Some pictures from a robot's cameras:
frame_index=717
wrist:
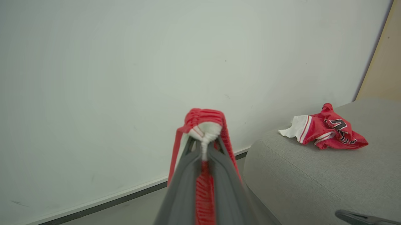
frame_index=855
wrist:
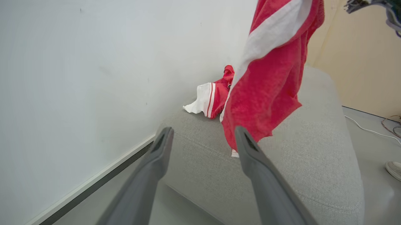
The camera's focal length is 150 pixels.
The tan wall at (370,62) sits 47.1 inches from the camera.
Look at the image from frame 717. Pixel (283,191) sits 19.3 inches from the camera.
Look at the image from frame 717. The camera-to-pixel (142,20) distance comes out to 18.6 inches.
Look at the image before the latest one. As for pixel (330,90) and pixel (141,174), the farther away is pixel (330,90).
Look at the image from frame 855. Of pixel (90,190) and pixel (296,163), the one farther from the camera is pixel (90,190).
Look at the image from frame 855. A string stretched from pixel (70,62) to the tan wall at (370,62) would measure 77.3 inches.
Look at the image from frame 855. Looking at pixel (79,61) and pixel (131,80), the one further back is pixel (131,80).
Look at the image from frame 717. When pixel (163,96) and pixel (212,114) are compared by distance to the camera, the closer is pixel (212,114).
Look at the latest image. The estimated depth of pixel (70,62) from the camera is 15.5 inches.
